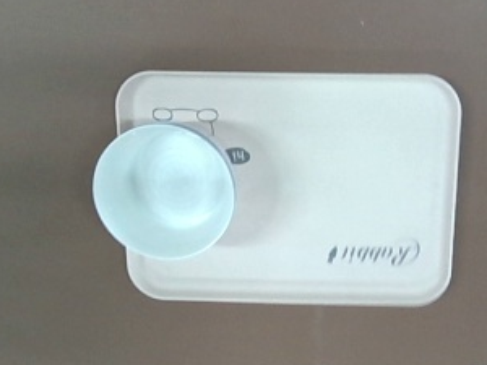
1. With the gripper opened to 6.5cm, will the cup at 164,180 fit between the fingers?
no
